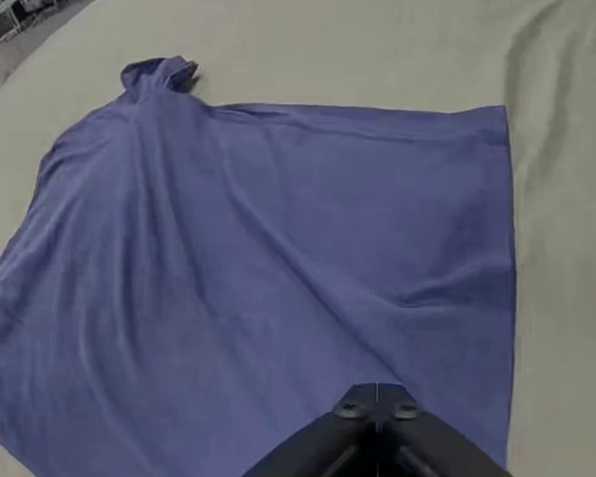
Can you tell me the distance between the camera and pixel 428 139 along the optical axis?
0.30 meters

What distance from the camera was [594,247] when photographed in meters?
0.20

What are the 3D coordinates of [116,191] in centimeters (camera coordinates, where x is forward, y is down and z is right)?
(36.8, -4.8, -20.0)

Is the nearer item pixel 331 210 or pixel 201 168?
pixel 331 210

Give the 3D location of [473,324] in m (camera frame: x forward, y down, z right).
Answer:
(0.207, 0.056, 0.109)

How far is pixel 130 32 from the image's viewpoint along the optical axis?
0.71 meters

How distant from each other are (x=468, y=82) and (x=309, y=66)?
192 mm

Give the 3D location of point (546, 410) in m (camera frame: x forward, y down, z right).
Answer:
(0.164, 0.107, 0.142)

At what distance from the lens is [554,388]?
169 mm

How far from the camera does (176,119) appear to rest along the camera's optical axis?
401 mm

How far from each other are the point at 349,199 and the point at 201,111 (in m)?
0.23

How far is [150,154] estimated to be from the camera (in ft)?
1.24

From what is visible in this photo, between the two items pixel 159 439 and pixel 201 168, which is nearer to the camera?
pixel 159 439

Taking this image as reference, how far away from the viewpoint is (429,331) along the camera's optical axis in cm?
21.4

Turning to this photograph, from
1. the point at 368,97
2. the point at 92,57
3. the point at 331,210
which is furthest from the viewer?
the point at 92,57

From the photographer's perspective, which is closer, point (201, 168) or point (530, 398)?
point (530, 398)

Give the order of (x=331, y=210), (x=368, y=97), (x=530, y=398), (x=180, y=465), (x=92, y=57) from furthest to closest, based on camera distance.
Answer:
1. (x=92, y=57)
2. (x=368, y=97)
3. (x=331, y=210)
4. (x=180, y=465)
5. (x=530, y=398)

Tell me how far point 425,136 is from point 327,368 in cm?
21.6

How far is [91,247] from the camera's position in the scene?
0.34 m

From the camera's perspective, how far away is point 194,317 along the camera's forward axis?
268 mm

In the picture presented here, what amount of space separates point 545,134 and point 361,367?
0.868 feet

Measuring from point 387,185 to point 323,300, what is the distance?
10.7 cm

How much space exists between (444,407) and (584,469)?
0.325 feet
